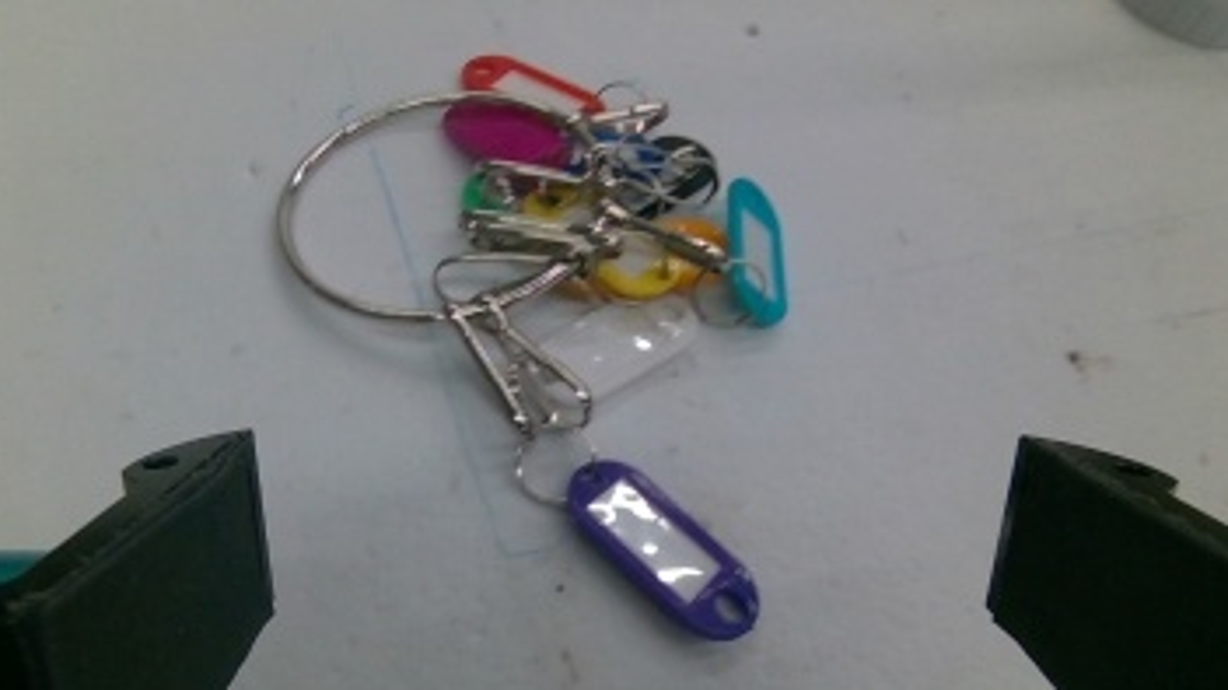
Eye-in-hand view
<question>what length is the purple key tag at <662, 548>
Measure in inches. Roughly is fine. Return JSON.</question>
<answer>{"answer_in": 2}</answer>
<question>Please give distance of the white mat at <75, 264> from the purple key tag at <662, 548>. Measure in inches. Roughly is fine. Return JSON.</question>
<answer>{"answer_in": 6}</answer>
<question>Estimate the camera's range to the white mat at <75, 264>. Measure in inches. Roughly is fine. Return JSON.</question>
<answer>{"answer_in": 7}</answer>
